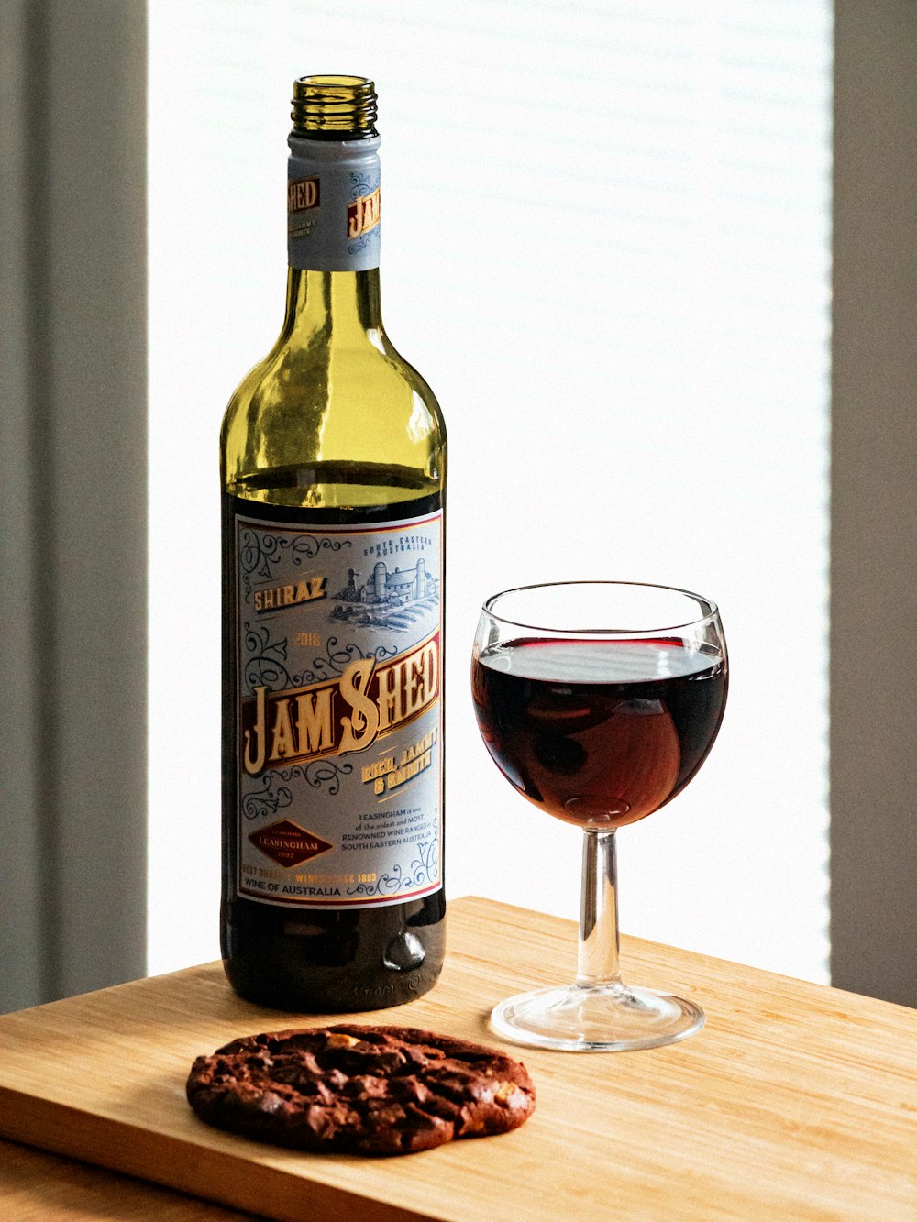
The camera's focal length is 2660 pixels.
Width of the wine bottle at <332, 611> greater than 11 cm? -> nope
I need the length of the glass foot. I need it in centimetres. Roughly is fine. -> 7
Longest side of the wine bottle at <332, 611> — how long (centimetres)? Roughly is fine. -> 30
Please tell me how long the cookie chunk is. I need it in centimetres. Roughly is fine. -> 10
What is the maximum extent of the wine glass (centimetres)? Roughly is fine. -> 14
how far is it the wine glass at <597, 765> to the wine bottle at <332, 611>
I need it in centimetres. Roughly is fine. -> 10
